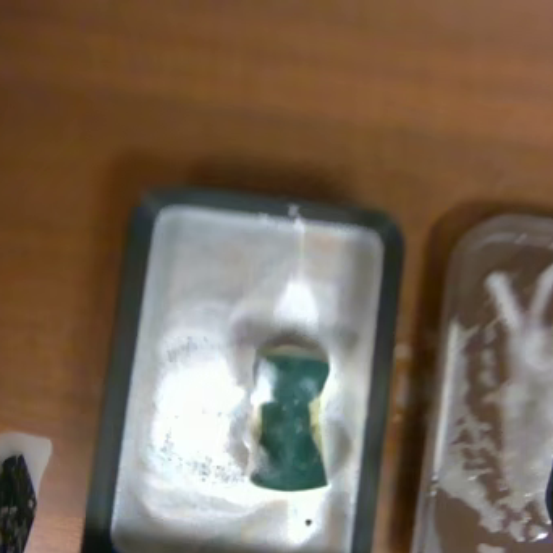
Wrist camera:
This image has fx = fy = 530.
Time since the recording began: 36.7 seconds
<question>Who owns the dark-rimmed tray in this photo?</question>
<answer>The photo can't show who owns the tray.</answer>
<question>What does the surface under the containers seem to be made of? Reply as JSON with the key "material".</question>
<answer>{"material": "wood"}</answer>
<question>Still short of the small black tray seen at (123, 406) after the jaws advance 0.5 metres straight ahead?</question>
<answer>nope</answer>
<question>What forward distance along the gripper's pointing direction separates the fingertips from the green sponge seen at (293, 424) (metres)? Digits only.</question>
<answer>0.203</answer>
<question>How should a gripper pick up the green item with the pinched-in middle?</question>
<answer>Close the jaws gently around its narrow middle and lift it straight up.</answer>
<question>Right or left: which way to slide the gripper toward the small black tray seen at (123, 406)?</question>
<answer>left</answer>
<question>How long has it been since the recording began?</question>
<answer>It has been 36.7 seconds since the recording began.</answer>
